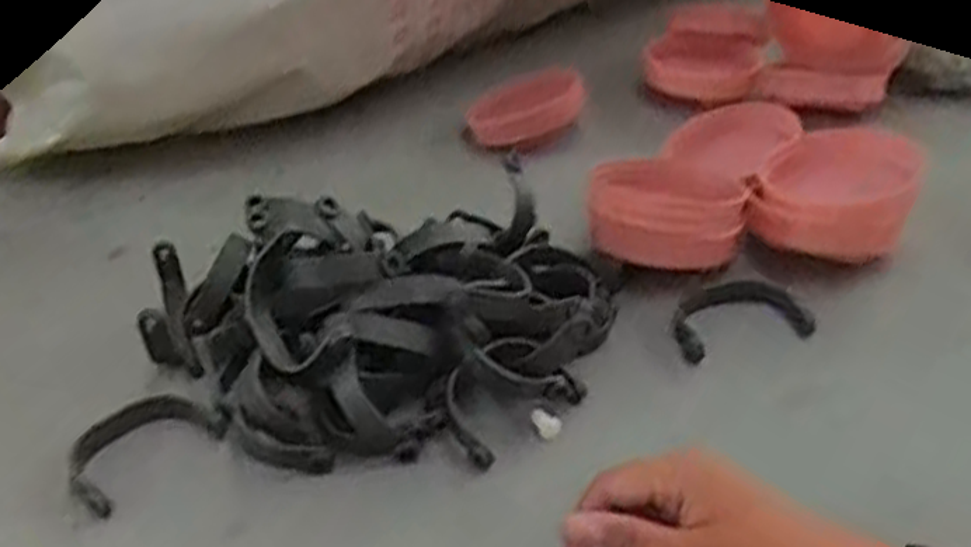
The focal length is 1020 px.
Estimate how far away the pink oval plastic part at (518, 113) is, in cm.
85.4
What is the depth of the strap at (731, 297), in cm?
58.8
